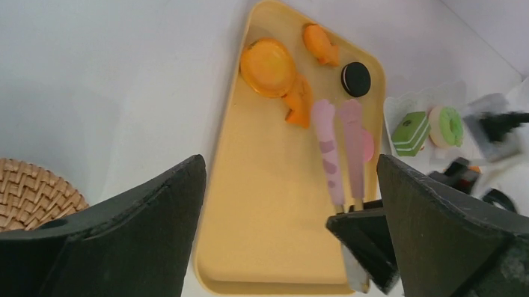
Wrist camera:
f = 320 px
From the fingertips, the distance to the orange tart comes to 202 mm.
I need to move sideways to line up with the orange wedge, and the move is 8 mm to the right.
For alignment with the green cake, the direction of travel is right.
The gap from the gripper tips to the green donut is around 435 mm.
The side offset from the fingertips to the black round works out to 84 mm to the right.
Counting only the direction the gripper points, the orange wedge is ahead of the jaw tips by 171 mm.
